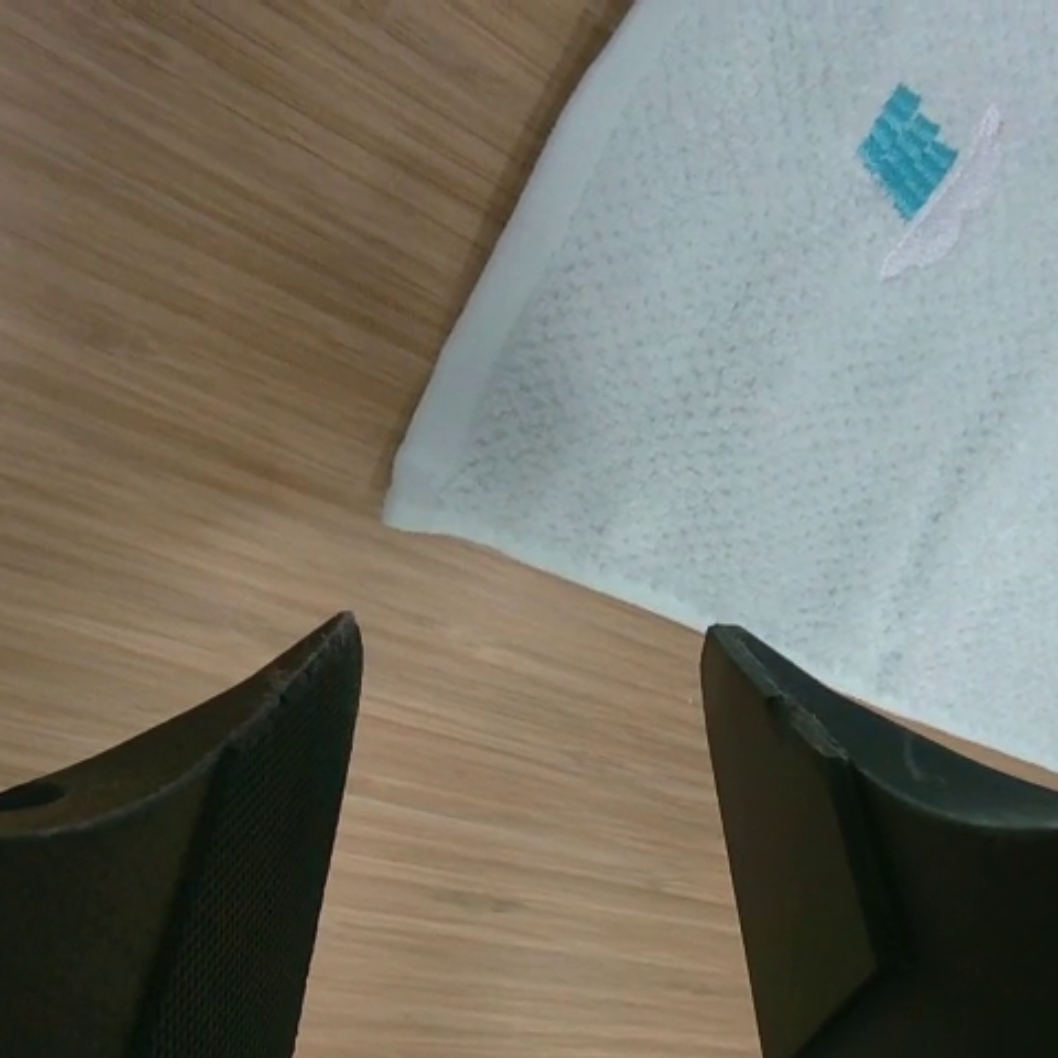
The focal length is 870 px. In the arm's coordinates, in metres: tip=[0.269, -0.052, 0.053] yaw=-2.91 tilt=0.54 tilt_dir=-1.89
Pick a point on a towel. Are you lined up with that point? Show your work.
Towel: pixel (851, 351)
Going straight down, the gripper lands at: (479, 540)
Offset right in the picture ~ 0.088 m
Offset up in the picture ~ 0.036 m
Picture right, in the arm's axes = (cos(yaw), sin(yaw)) = (cos(-2.91), sin(-2.91)) = (-0.973, -0.230)
Picture up, in the arm's axes = (-sin(yaw), cos(yaw)) = (0.230, -0.973)
Move = offset right * picture right + offset up * picture up = 0.088 * (-0.973, -0.230) + 0.036 * (0.230, -0.973) = (-0.077, -0.055) m
New position = tip + move = (0.269, -0.052) + (-0.077, -0.055) = (0.192, -0.107) m
Distance to move = sqrt((-0.077)**2 + (-0.055)**2) = 0.095 m
Lined up (within 0.02 m)? 0.095 >= 0.02, so no
